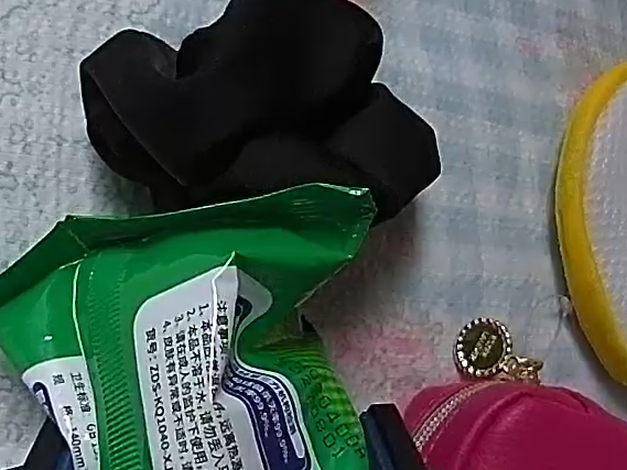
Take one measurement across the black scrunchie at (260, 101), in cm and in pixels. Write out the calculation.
Physical size: about 6.6 cm
Opposite edges: (81, 87), (408, 105)
Size in the image = sqrt((408 - 81)^2 + (105 - 87)^2) = 327 px
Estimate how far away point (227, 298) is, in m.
0.097
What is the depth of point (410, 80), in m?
0.171
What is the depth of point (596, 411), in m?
0.135
